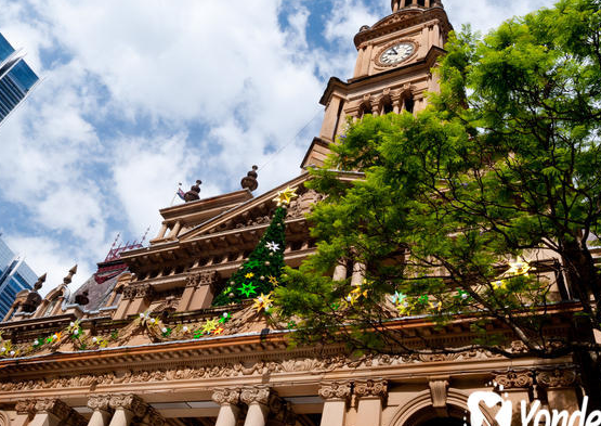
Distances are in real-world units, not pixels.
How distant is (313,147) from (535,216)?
2341 centimetres

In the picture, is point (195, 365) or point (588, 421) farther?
point (195, 365)

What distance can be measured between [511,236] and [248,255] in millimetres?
16929

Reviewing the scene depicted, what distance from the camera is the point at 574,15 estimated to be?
9861 millimetres

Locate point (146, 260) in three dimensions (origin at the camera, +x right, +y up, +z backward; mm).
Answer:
(-8454, -2598, -30151)

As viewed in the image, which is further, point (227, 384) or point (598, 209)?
point (227, 384)

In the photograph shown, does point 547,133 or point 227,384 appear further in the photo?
point 227,384

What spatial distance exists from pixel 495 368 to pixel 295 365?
242 inches

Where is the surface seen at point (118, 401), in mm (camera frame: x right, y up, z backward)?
(-6486, -6704, -19810)

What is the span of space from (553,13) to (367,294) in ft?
24.6

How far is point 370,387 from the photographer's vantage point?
15861 mm

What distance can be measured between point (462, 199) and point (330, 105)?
27045mm

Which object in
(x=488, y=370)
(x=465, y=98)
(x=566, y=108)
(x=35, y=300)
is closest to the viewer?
(x=566, y=108)

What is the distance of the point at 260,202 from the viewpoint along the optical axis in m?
28.4

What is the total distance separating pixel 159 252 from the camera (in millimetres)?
29582

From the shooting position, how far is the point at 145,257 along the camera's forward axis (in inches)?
1185

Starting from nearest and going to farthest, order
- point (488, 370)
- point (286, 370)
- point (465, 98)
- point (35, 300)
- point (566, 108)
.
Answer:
1. point (566, 108)
2. point (465, 98)
3. point (488, 370)
4. point (286, 370)
5. point (35, 300)

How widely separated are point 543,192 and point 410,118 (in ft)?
11.0

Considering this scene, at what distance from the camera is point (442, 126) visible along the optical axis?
11440 millimetres

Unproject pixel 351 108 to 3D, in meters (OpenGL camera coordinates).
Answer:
(3.55, 7.26, -37.46)

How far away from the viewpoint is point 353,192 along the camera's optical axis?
42.1 ft

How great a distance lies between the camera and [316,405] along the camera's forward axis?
58.6 ft

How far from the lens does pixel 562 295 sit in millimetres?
15941
